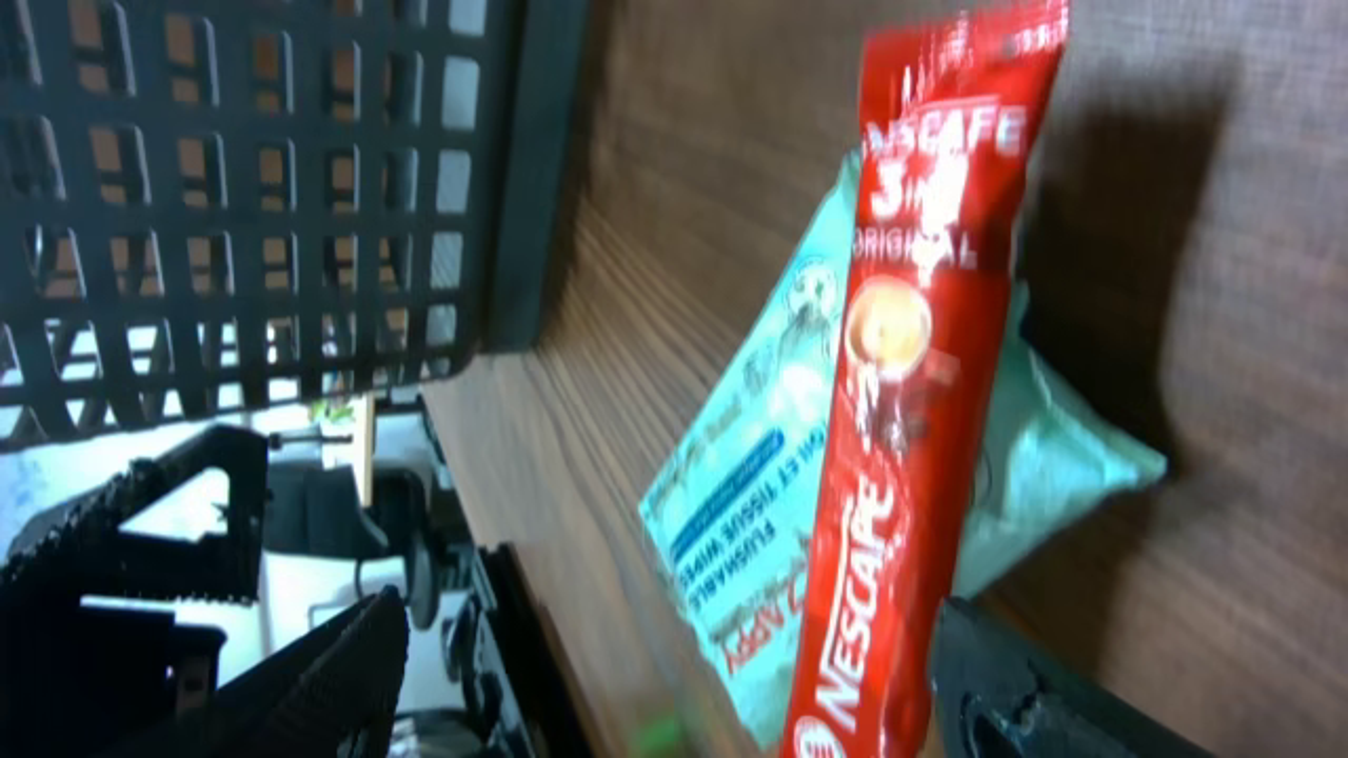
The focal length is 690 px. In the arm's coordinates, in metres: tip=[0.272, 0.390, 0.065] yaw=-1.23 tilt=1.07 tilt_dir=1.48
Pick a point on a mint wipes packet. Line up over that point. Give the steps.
Mint wipes packet: pixel (727, 504)
Going straight down, the gripper lands at: (884, 574)
Error right in the image ≈ -0.049 m
Error up in the image ≈ 0.002 m
Image right, in the arm's axes = (cos(yaw), sin(yaw)) = (cos(-1.23), sin(-1.23)) = (0.334, -0.942)
Image up, in the arm's axes = (-sin(yaw), cos(yaw)) = (0.942, 0.334)
Move = error right · image right + error up · image up = -0.049 · (0.334, -0.942) + 0.002 · (0.942, 0.334) = (-0.014, 0.047) m
Goal = tip + move = (0.272, 0.390) + (-0.014, 0.047) = (0.258, 0.437) m
Distance to move = √((-0.014)² + 0.047²) = 0.049 m
Lined up already (within 0.02 m)? 0.049 ≥ 0.02, so no
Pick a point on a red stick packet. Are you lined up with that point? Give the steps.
Red stick packet: pixel (957, 76)
Going straight down, the gripper lands at: (884, 574)
Error right in the image ≈ 0.010 m
Error up in the image ≈ 0.081 m
Image right, in the arm's axes = (cos(yaw), sin(yaw)) = (cos(-1.23), sin(-1.23)) = (0.334, -0.942)
Image up, in the arm's axes = (-sin(yaw), cos(yaw)) = (0.942, 0.334)
Move = error right · image right + error up · image up = 0.010 · (0.334, -0.942) + 0.081 · (0.942, 0.334) = (0.080, 0.018) m
Goal = tip + move = (0.272, 0.390) + (0.080, 0.018) = (0.352, 0.408) m
Distance to move = √(0.080² + 0.018²) = 0.082 m
Lined up (within 0.02 m)? 0.082 ≥ 0.02, so no
